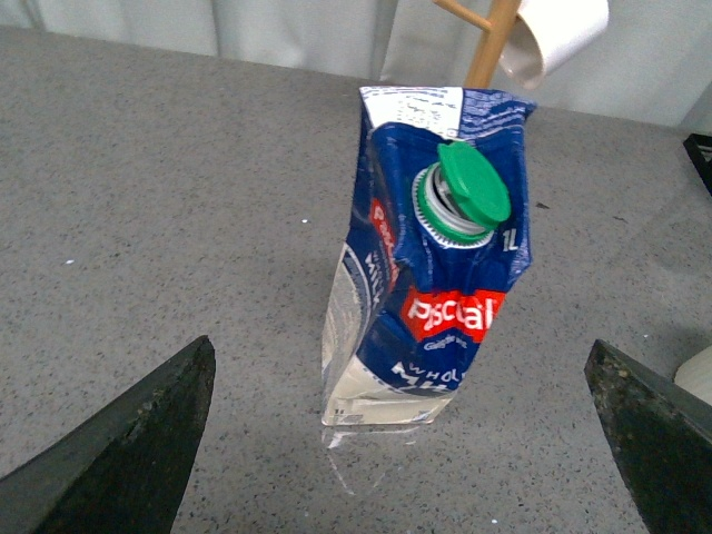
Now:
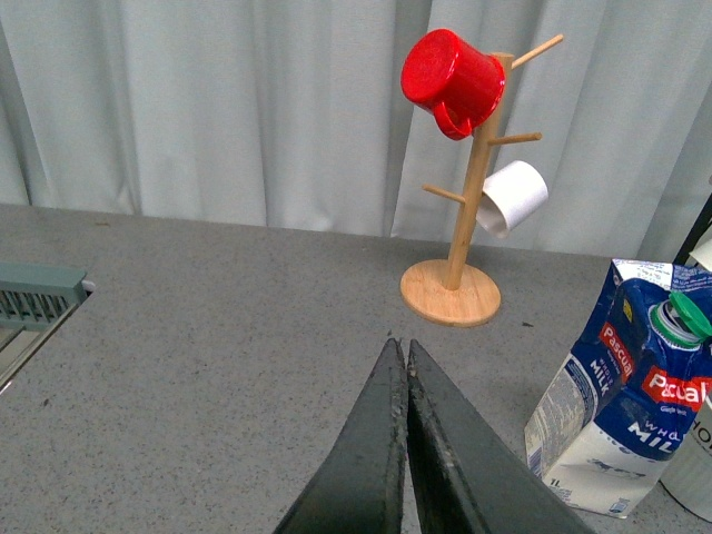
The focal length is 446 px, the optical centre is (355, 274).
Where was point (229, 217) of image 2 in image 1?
[167, 41]
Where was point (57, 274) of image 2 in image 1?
out of view
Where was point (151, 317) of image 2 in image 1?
[57, 177]
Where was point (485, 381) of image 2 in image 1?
hidden
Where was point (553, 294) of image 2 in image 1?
[576, 167]
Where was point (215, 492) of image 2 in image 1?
hidden
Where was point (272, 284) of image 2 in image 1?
[221, 137]
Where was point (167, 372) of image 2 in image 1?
[76, 253]
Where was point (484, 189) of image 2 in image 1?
[520, 11]
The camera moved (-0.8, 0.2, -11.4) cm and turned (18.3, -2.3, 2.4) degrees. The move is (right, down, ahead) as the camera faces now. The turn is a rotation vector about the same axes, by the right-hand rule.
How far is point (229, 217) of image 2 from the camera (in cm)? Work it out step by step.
In image 1: (167, 41)
Lens distortion: small
Without the rotation = (167, 41) rotated by (-18.3, 2.3, -2.4) degrees = (199, 210)
Shift in x = 199 - 229 = -30 px
Pixels from centre = 199 - 355 = -156 px
Depth = (focal length * move right - pixels from centre * move ahead) / shift = (446 * (-0.8) - (-156) * (-11.4)) / (-30) = (-356.8 - 1778.4) / (-30) = -2135.2 / (-30) = 71.2 cm
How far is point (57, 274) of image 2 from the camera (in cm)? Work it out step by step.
In image 1: out of view, so can't triangulate
Depth: about 56.5 cm
